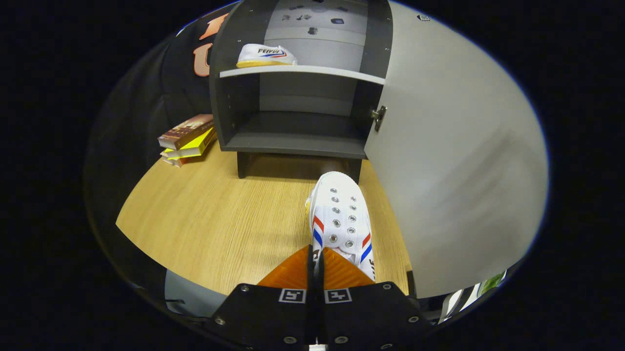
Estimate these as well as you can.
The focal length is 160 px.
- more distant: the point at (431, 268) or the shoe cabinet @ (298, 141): the shoe cabinet @ (298, 141)
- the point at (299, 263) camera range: 10.6 cm
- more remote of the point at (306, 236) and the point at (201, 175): the point at (201, 175)
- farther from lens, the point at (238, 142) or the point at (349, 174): the point at (349, 174)
